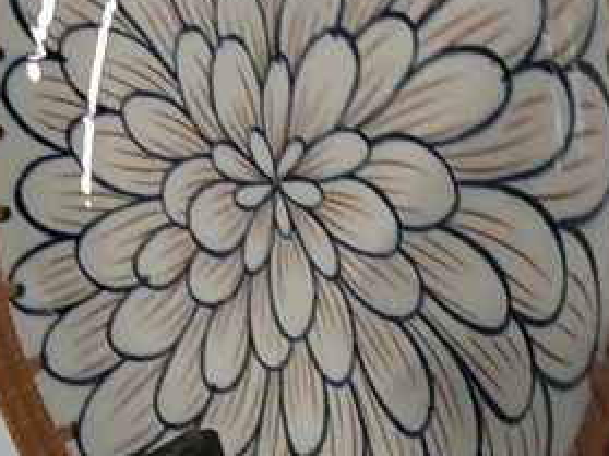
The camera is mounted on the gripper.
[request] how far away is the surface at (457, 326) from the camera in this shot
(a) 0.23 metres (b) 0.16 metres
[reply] b
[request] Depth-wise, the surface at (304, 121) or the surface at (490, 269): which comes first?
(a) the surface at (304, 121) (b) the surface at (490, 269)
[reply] b
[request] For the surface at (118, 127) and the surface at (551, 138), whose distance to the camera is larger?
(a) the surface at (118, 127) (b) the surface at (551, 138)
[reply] a
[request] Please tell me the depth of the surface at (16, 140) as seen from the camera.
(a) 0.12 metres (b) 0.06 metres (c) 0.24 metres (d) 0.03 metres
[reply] c
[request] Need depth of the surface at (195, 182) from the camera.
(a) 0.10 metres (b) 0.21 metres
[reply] b
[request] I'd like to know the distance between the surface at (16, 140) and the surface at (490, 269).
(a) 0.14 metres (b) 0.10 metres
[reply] a
